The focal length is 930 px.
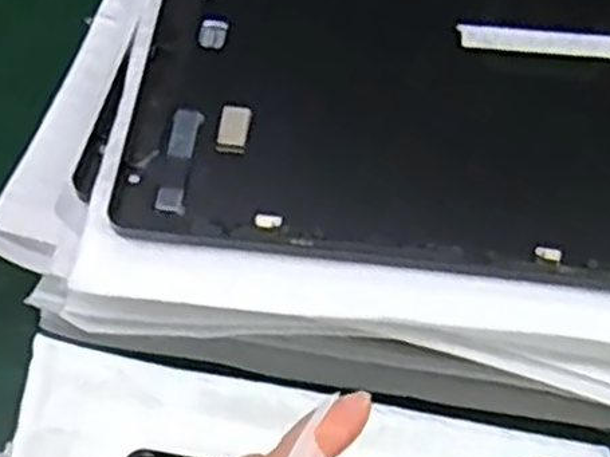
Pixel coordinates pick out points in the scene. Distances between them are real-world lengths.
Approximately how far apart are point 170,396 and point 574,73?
188mm

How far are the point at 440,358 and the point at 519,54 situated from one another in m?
0.123

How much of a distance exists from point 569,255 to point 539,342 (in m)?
0.032

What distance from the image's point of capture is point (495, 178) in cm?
32.3

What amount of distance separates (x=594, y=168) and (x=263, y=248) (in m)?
0.119

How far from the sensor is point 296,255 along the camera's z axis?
0.309 metres

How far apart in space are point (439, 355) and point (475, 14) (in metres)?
0.138

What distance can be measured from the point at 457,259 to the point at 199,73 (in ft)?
0.389

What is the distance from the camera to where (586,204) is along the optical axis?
0.318 m

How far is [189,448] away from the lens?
1.005 ft

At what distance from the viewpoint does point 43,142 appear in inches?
13.82

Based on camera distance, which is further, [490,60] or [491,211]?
[490,60]

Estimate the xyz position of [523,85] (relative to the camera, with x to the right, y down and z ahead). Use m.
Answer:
(0.080, -0.052, 0.347)

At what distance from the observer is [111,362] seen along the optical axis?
1.020 feet

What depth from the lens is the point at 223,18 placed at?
362 millimetres

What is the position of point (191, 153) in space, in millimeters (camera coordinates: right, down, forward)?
(-39, -25, 328)

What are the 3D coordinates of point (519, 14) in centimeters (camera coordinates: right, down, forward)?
(8.2, -8.1, 36.5)

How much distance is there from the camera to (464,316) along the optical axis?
0.974 feet

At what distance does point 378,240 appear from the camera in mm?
310
